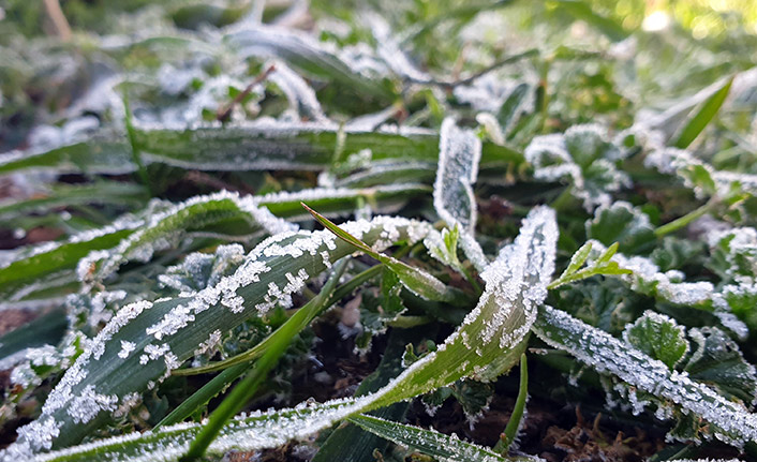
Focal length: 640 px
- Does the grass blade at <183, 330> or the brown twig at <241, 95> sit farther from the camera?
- The brown twig.
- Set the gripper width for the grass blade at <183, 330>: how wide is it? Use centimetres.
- Approximately 0.9cm.
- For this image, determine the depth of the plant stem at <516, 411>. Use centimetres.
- Approximately 11.2cm.
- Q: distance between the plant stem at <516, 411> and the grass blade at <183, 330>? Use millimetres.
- Approximately 58mm.
